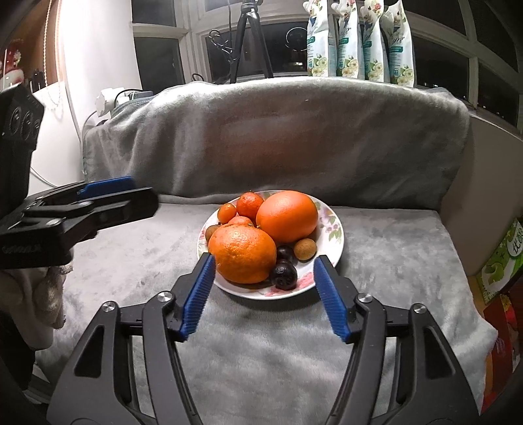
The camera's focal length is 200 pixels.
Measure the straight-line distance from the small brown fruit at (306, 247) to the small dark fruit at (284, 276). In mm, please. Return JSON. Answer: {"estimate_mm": 55}
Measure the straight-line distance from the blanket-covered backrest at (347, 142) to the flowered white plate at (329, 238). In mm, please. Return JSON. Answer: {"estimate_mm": 130}
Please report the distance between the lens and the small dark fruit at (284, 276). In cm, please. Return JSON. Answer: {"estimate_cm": 17.9}
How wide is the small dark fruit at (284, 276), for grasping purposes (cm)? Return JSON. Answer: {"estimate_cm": 2.8}
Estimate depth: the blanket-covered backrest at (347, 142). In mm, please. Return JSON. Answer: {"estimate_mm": 246}
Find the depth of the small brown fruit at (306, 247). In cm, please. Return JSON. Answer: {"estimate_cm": 22.1}
